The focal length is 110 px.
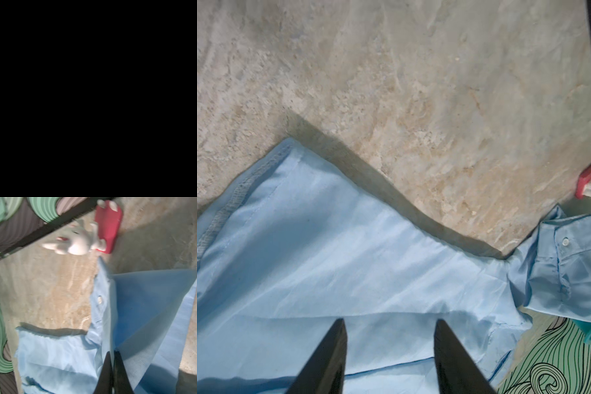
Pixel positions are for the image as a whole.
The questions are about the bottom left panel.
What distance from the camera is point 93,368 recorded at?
26.3 centimetres

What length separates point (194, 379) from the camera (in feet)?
0.496

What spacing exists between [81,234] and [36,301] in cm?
31.5

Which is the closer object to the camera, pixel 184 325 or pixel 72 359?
pixel 184 325

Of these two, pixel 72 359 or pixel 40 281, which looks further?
pixel 40 281

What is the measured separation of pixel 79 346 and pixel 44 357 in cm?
19.8

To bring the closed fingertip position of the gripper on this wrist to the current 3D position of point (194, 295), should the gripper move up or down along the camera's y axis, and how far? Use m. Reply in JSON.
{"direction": "up", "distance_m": 0.050}

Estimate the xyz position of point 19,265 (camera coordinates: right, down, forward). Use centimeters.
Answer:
(-26.4, -9.8, 41.4)

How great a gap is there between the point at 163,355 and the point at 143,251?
16.0 cm

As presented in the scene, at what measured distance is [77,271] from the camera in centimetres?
26.2

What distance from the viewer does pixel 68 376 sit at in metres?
0.315

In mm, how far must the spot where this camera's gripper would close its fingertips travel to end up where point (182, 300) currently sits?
121

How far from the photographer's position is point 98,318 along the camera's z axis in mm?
230

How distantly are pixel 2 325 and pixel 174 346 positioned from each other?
2.498 feet

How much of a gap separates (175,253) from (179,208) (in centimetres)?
5.5

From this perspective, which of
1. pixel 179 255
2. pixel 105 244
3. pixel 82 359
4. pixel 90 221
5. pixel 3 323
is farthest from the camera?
pixel 3 323

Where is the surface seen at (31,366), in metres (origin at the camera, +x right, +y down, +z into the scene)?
(-0.246, 0.246, 0.451)

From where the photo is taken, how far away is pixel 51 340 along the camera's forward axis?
334 millimetres

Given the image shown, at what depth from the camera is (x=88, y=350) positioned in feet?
0.825

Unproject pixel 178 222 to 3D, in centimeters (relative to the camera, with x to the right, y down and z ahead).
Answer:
(11.0, -9.3, 13.7)

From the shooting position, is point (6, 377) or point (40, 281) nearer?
point (40, 281)

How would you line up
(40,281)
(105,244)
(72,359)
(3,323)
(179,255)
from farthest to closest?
(3,323)
(40,281)
(72,359)
(105,244)
(179,255)

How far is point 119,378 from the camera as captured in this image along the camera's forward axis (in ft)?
0.213

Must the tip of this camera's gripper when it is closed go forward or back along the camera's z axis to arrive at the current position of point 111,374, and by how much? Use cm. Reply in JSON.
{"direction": "back", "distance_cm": 2.5}

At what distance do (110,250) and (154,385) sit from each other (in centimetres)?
22.9

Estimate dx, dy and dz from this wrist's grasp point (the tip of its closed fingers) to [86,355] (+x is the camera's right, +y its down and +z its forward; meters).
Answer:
(-0.036, 0.081, 0.168)

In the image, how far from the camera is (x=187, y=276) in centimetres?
13.5
